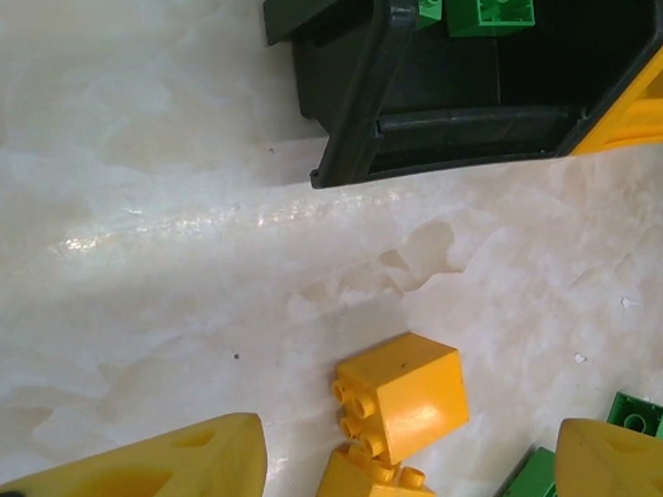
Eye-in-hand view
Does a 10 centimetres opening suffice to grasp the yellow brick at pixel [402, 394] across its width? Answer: yep
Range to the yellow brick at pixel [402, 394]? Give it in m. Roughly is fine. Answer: 0.19 metres
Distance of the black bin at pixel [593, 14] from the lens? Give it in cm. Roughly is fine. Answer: 20 centimetres
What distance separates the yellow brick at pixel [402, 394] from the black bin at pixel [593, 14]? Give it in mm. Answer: 160 millimetres
